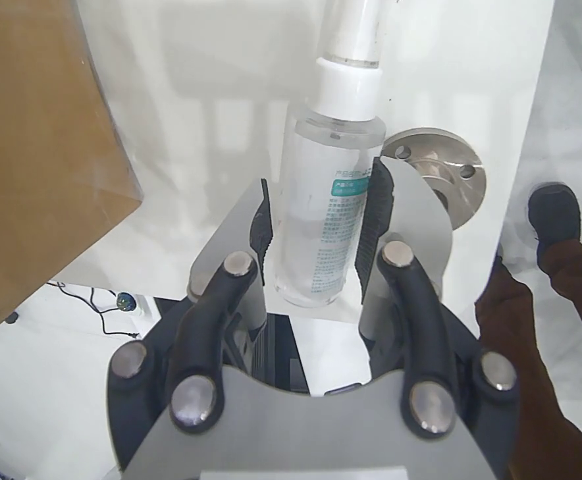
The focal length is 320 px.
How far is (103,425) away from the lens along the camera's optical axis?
218.8cm

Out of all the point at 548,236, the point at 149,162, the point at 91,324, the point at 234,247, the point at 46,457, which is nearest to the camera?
the point at 234,247

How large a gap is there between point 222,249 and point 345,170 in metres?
0.051

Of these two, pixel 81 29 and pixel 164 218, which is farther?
pixel 164 218

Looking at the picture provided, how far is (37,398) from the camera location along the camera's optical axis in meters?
2.239

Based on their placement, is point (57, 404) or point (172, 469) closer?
point (172, 469)

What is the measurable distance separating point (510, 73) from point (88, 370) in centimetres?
222.2

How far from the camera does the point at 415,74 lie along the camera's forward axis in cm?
11.8

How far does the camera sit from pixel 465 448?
5.6cm

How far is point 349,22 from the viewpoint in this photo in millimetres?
90

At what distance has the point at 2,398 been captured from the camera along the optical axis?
2.447 m

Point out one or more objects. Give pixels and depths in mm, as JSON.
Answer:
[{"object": "box", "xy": [10, 82], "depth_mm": 124}]

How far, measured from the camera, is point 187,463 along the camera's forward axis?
0.191 feet

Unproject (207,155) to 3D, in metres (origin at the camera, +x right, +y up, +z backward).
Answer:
(-0.046, 0.046, -0.173)

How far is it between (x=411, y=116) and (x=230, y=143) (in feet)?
0.303

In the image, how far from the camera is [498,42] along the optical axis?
102 millimetres

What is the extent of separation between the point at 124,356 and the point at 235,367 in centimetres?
2.4

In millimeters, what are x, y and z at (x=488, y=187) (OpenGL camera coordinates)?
(93, 24, -138)
